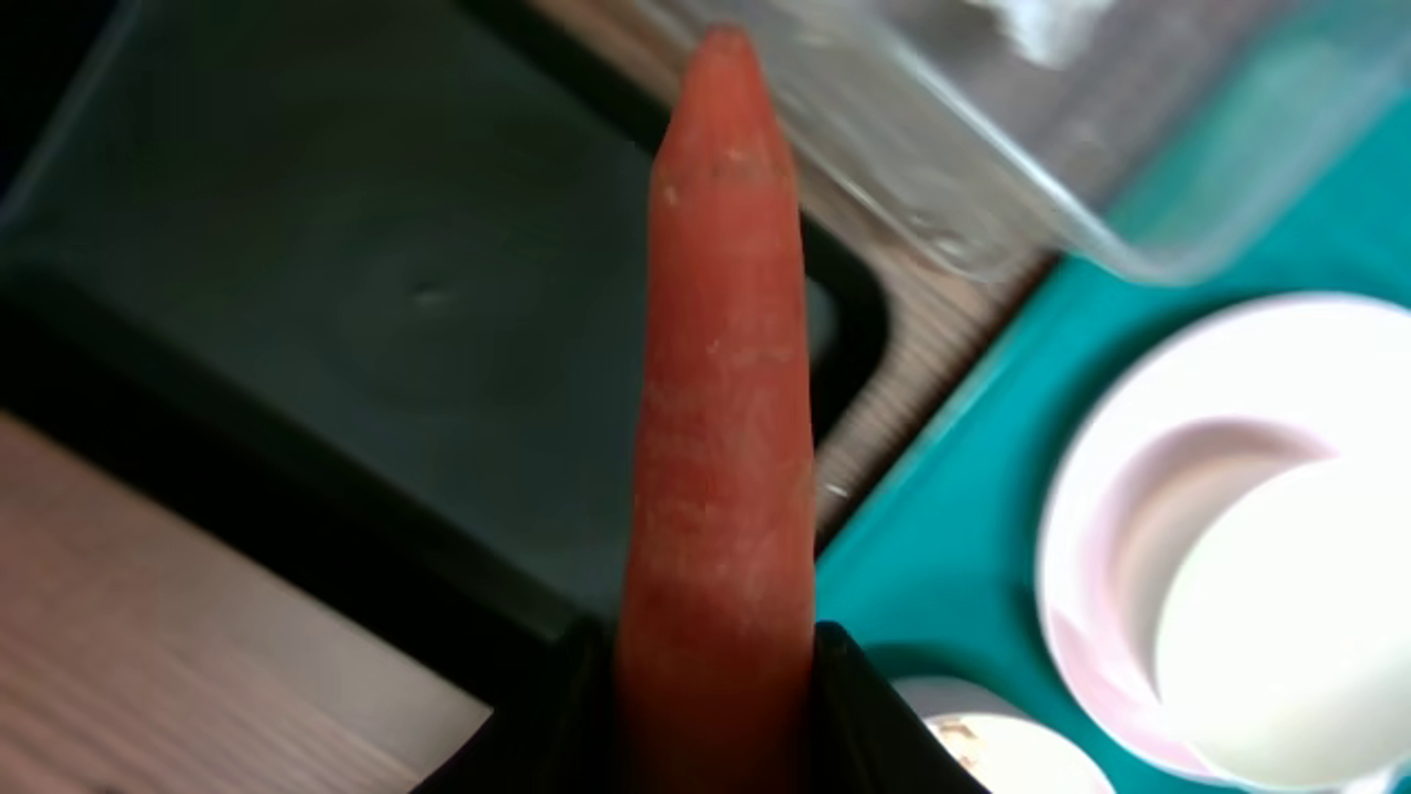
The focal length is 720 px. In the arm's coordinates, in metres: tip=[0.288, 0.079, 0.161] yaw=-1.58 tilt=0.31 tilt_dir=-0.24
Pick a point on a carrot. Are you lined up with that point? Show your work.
Carrot: pixel (713, 658)
Spot straight below the gripper: (700, 652)
Error right in the image ≈ 0.000 m
Error up in the image ≈ 0.010 m
Image right, in the arm's axes = (cos(yaw), sin(yaw)) = (cos(-1.58), sin(-1.58)) = (-0.009, -1.000)
Image up, in the arm's axes = (-sin(yaw), cos(yaw)) = (1.000, -0.009)
Move = error right · image right + error up · image up = 0.000 · (-0.009, -1.000) + 0.010 · (1.000, -0.009) = (0.010, 0.000) m
New position = tip + move = (0.288, 0.079) + (0.010, 0.000) = (0.298, 0.079) m
Distance to move = √(0.010² + 0.000²) = 0.010 m
Lined up (within 0.02 m)? 0.010 < 0.02, so yes
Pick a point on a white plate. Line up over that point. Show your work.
White plate: pixel (1282, 376)
Spot straight below the gripper: (700, 652)
Error right in the image ≈ 0.224 m
Error up in the image ≈ 0.018 m
Image right, in the arm's axes = (cos(yaw), sin(yaw)) = (cos(-1.58), sin(-1.58)) = (-0.009, -1.000)
Image up, in the arm's axes = (-sin(yaw), cos(yaw)) = (1.000, -0.009)
Move = error right · image right + error up · image up = 0.224 · (-0.009, -1.000) + 0.018 · (1.000, -0.009) = (0.016, -0.224) m
New position = tip + move = (0.288, 0.079) + (0.016, -0.224) = (0.304, -0.145) m
Distance to move = √(0.016² + (-0.224)²) = 0.225 m
Lined up to begin with (within 0.02 m)? 0.225 ≥ 0.02, so no
